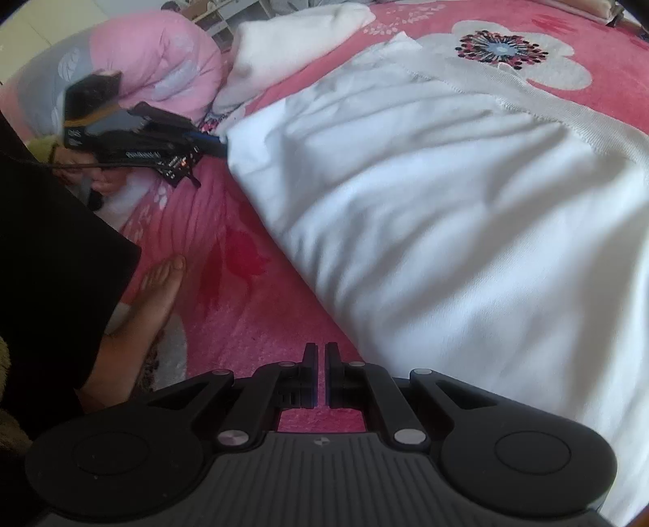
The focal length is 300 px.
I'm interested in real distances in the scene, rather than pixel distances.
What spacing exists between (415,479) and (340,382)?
5.3 cm

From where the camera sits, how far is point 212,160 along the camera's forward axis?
0.370 m

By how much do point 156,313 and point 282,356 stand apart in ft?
0.571

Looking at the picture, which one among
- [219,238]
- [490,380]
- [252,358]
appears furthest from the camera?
[219,238]

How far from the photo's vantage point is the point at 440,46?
0.300 metres

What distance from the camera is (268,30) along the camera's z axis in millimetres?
355

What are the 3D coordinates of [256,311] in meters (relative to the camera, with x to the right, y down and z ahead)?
(-0.051, 0.026, 0.230)

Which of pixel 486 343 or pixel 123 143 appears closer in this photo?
pixel 486 343

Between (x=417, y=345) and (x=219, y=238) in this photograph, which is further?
(x=219, y=238)

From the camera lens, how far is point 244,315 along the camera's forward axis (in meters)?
0.233

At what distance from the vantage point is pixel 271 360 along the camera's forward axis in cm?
20.5

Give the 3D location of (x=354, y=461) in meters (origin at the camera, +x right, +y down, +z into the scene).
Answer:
(0.006, 0.034, 0.049)

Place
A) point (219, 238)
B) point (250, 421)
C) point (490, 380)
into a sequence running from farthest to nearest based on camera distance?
point (219, 238)
point (490, 380)
point (250, 421)

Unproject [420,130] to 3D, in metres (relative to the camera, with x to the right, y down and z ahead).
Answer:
(0.084, -0.125, 0.226)

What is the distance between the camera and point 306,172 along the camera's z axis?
245 mm

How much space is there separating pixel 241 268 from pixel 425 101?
23.1 cm

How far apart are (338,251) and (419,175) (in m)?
0.081

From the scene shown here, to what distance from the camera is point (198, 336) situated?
24.9 cm

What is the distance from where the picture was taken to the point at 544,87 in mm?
204

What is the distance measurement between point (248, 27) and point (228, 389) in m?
0.513

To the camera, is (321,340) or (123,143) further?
(123,143)

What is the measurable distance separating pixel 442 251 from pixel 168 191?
398 millimetres

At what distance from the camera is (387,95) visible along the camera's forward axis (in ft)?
0.846
